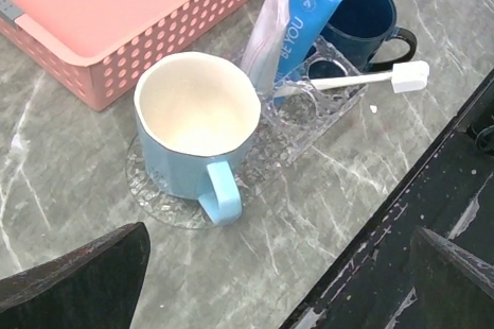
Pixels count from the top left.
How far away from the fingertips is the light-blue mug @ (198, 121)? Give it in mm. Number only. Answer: 235
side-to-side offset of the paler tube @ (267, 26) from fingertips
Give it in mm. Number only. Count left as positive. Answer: 16
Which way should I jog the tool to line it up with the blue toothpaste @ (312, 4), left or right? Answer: right
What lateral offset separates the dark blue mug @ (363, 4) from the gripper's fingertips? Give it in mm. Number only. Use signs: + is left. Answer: -71
